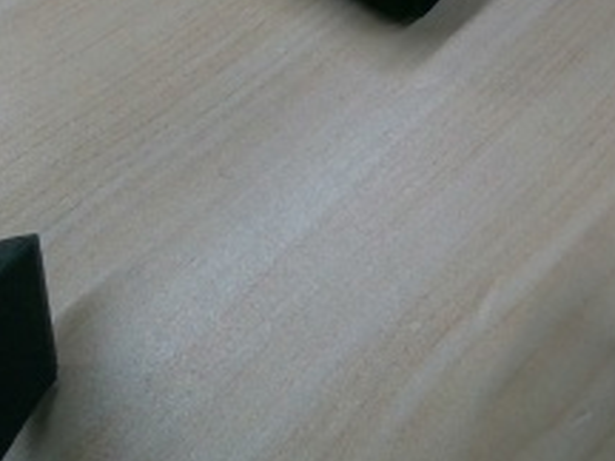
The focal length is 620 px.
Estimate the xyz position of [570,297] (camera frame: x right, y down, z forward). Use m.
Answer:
(0.044, 0.011, 0.105)

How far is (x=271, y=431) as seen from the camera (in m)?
0.09

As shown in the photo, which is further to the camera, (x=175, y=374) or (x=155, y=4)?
(x=155, y=4)

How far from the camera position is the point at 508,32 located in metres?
0.13

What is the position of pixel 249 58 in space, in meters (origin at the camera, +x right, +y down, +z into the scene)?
(-0.012, -0.035, 0.126)

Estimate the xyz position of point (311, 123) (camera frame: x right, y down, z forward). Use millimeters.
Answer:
(1, -21, 119)

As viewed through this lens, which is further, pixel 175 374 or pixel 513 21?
pixel 513 21

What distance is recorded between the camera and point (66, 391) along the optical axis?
9.6cm

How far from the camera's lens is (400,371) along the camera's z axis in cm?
9.9

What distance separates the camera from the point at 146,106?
0.393 ft

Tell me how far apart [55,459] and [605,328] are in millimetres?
89

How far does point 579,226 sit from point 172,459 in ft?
0.26

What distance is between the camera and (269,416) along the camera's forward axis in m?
0.10

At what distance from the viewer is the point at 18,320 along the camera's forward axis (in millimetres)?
75

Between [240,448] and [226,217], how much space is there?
0.04 meters

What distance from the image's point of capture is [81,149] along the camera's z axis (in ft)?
0.38

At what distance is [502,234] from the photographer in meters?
0.11

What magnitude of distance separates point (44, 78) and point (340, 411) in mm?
87

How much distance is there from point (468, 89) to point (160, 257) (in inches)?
2.70

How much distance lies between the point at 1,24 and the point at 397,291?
0.10 m

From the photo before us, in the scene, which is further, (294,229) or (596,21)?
(596,21)
